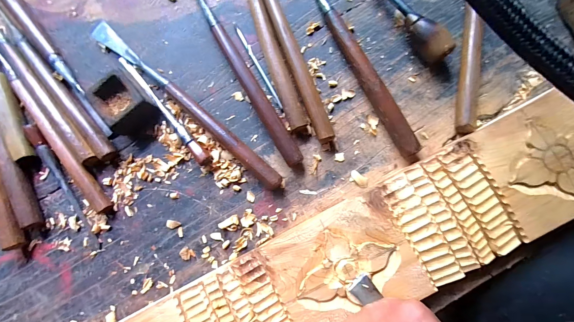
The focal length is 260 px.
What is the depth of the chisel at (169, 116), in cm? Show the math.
Edge pixels: (118, 59), (207, 163)
True size parallel to the image plane ≈ 14.0 cm
Apparent size = √((207 - 118)² + (163 - 59)²) = 137 px
Depth = focal length × true size / apparent size = 260 × 14.0 / 137 = 26.6 cm
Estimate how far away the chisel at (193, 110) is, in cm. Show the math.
Edge pixels: (95, 27), (279, 186)
True size parallel to the image plane ≈ 24.6 cm
Apparent size = √((279 - 95)² + (186 - 27)²) = 243 px
Depth = focal length × true size / apparent size = 260 × 24.6 / 243 = 26.3 cm
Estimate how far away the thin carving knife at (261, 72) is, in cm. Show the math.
Edge pixels: (234, 24), (283, 111)
True size parallel to the image plane ≈ 10.4 cm
Apparent size = √((283 - 234)² + (111 - 24)²) = 100 px
Depth = focal length × true size / apparent size = 260 × 10.4 / 100 = 27.0 cm
